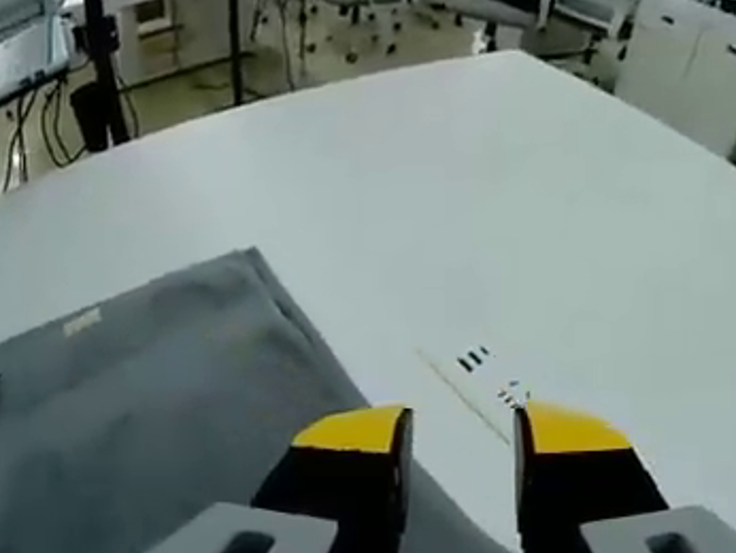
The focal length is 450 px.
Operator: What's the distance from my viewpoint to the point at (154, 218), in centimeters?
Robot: 43.9 cm
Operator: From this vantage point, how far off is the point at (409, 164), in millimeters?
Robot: 511 mm
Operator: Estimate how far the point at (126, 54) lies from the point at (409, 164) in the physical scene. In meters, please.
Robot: 2.665 m
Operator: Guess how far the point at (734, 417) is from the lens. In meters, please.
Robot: 0.271 m
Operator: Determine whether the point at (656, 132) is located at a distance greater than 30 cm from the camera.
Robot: Yes
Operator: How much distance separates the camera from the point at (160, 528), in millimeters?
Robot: 239 mm
